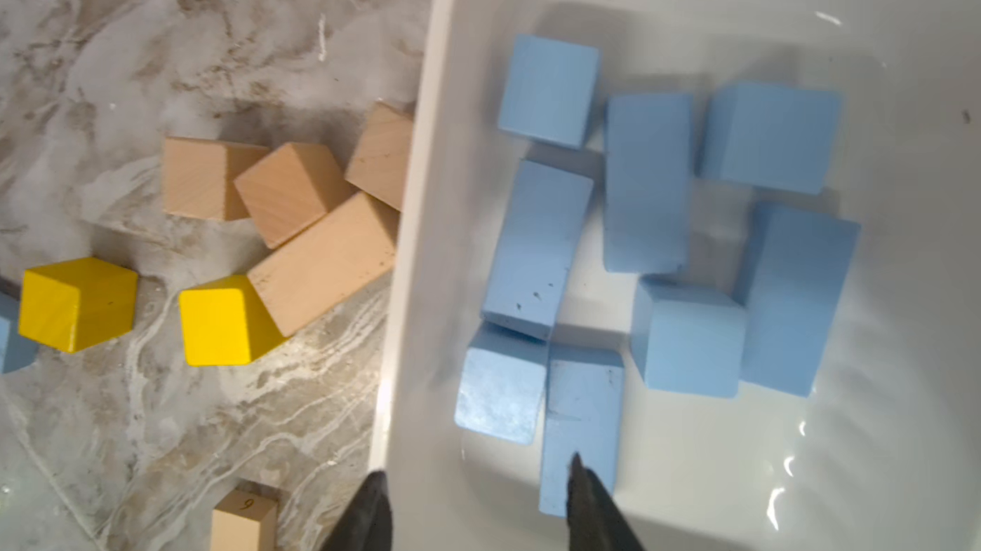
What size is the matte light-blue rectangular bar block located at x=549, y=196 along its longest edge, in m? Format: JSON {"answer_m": 0.06}
